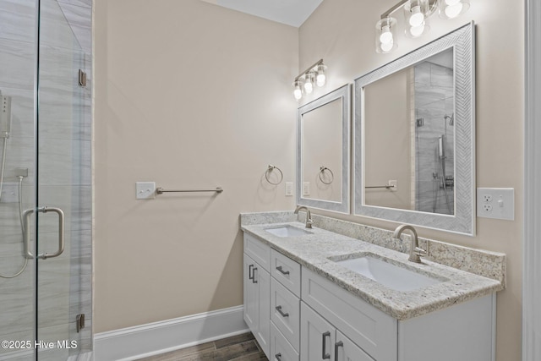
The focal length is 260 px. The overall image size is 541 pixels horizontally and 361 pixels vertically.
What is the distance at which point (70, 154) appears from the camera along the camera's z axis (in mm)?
1576

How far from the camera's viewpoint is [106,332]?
5.80 feet

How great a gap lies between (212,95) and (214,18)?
63 centimetres

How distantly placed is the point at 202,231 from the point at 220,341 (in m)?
0.86

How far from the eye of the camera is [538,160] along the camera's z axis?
2.83 ft

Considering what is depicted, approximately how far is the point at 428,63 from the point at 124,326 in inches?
96.6

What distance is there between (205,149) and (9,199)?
1146 millimetres

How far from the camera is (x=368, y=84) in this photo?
1611mm

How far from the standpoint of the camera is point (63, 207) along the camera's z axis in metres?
1.50

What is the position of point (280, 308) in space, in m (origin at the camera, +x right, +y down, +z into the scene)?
(0.06, 0.72, 1.47)

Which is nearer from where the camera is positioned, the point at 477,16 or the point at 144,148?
the point at 477,16

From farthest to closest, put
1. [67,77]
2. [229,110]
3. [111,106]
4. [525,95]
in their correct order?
[229,110] → [111,106] → [67,77] → [525,95]

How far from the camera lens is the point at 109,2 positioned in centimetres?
178

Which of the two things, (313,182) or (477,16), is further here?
(313,182)

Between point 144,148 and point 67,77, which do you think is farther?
point 144,148

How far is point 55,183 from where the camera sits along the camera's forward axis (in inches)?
55.3

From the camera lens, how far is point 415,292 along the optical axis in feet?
2.82

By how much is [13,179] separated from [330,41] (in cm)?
208

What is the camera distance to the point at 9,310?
1152 millimetres

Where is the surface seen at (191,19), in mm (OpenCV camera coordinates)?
(-612, -1243, 2004)

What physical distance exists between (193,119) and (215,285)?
1.32 m

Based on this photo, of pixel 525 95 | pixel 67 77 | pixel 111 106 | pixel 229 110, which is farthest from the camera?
pixel 229 110

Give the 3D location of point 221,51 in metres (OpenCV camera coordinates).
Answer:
(-0.39, -1.05, 2.10)
